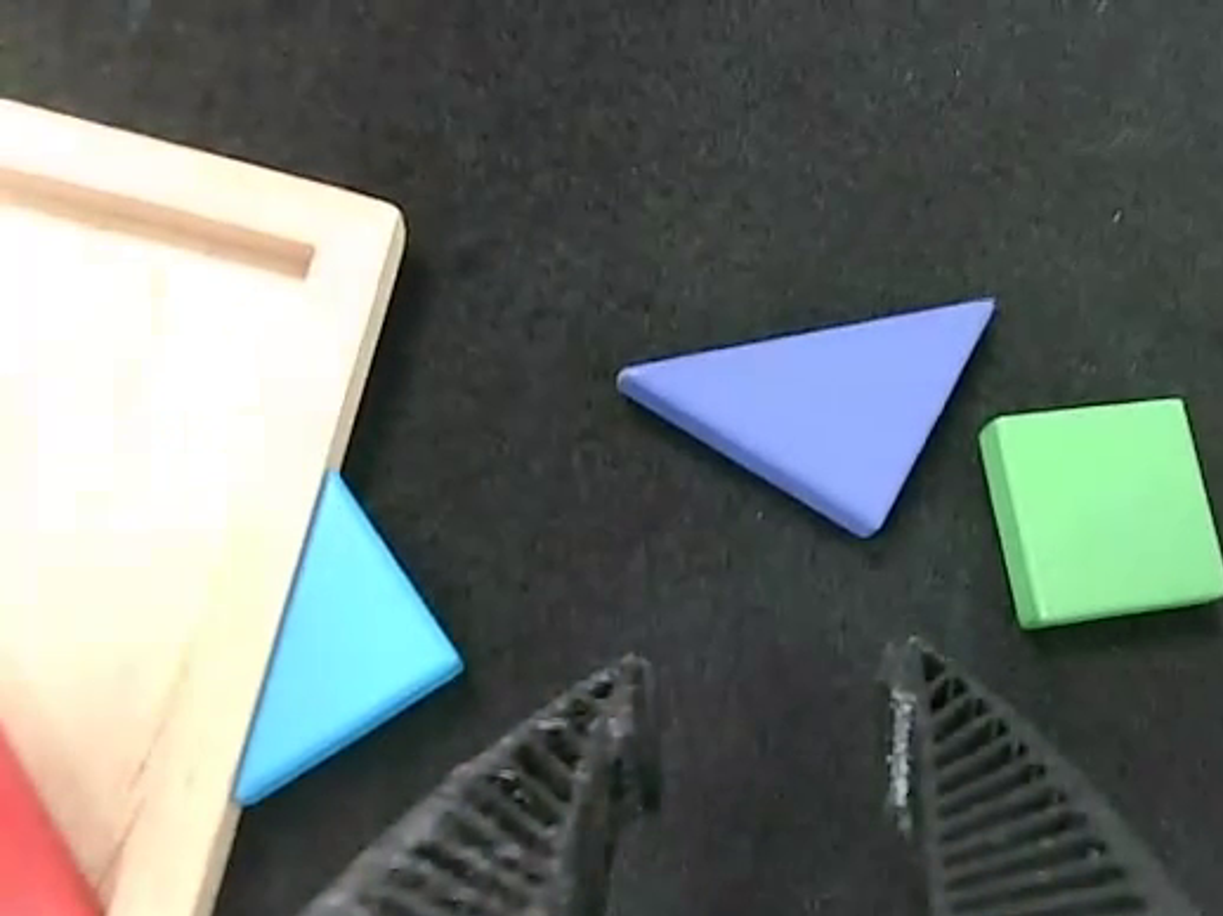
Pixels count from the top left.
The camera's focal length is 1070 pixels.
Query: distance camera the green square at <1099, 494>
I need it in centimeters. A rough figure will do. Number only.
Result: 18
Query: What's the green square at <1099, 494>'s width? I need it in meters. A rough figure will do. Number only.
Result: 0.04
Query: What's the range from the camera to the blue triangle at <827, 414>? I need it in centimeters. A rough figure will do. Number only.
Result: 17
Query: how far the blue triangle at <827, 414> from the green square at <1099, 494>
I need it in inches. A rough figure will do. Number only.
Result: 2
